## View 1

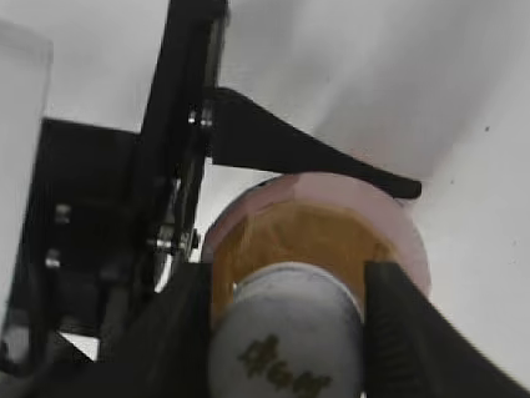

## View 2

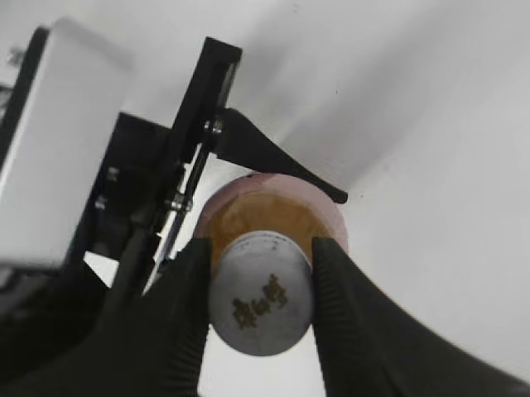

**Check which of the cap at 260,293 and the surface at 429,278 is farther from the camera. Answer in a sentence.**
From the camera's viewpoint, the farther of the cap at 260,293 and the surface at 429,278 is the surface at 429,278.

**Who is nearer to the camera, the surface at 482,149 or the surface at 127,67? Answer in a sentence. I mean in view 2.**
Looking at the surface at 482,149 and the surface at 127,67, the camera sits closer to the surface at 127,67.

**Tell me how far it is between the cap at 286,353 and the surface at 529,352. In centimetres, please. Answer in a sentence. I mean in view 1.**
The surface at 529,352 lies at a distance from the cap at 286,353 of about 26 cm.

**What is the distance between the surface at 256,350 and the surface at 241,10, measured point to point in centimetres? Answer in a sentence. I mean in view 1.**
The surface at 256,350 and the surface at 241,10 are 25 cm apart.

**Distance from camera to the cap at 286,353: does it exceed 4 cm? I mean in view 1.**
yes

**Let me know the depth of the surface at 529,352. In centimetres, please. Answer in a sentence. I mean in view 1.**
From the look of it, the surface at 529,352 is 32 cm from the camera.

